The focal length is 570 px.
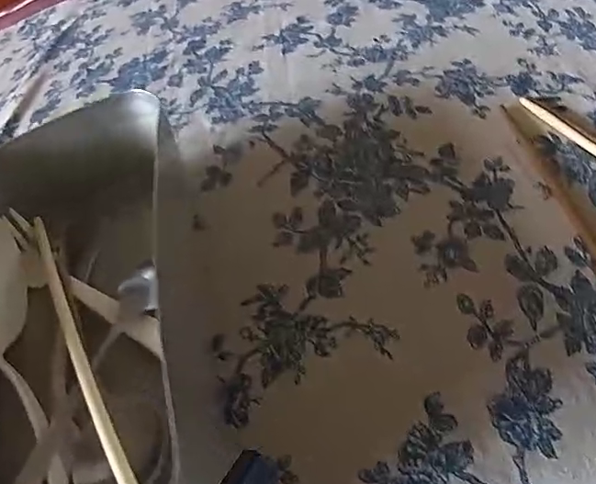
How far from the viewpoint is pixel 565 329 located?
0.608 feet

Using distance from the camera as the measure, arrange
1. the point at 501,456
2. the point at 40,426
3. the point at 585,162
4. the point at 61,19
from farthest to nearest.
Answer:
the point at 61,19
the point at 585,162
the point at 40,426
the point at 501,456

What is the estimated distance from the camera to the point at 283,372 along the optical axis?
0.201 m

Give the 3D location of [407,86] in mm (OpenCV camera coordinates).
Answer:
(58, -88, 307)

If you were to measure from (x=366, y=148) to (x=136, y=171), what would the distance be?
0.386 ft

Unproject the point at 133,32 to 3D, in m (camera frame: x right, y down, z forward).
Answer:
(-0.152, -0.180, 0.457)

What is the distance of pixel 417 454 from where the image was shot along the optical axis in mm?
169

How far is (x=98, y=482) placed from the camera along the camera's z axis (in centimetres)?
17.5

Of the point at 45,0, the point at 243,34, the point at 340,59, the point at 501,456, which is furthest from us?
the point at 45,0

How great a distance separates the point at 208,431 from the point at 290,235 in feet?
0.335

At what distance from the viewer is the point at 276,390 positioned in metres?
0.197

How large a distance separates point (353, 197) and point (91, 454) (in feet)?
0.506

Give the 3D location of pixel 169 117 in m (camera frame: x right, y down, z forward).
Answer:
(-0.082, -0.077, 0.340)

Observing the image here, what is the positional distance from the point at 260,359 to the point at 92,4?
0.511 m

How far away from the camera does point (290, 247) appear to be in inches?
9.53

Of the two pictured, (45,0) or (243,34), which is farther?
(45,0)

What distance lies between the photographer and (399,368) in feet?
0.628

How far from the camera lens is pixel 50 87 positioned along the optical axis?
425 millimetres

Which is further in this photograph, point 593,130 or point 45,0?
point 45,0

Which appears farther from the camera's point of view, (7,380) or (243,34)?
(243,34)

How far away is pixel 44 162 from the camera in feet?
0.887

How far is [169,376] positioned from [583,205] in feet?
0.602

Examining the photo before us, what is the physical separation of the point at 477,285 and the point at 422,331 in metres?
0.029
